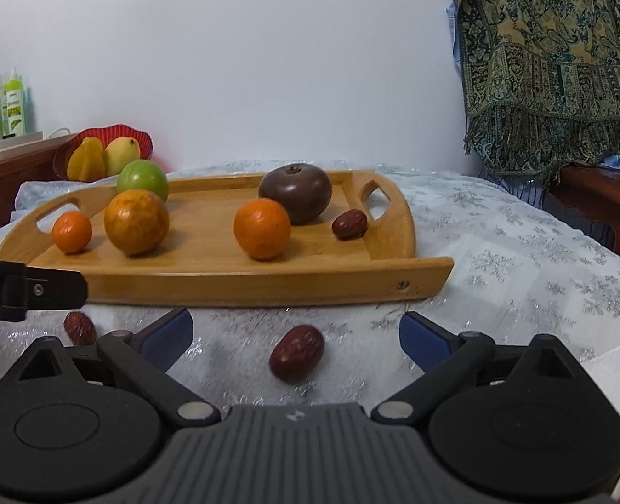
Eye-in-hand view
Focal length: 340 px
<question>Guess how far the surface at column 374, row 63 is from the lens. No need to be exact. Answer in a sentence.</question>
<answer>From the lens, the surface at column 374, row 63 is about 67 cm away.</answer>
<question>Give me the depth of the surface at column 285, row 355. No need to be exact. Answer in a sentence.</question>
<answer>In camera coordinates, the surface at column 285, row 355 has a depth of 15 cm.</answer>
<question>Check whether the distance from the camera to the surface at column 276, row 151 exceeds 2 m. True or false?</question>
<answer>false</answer>
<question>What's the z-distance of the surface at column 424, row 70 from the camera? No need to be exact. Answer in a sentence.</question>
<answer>The z-distance from the camera to the surface at column 424, row 70 is 67 cm.</answer>
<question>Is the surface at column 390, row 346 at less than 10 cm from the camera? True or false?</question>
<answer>false</answer>
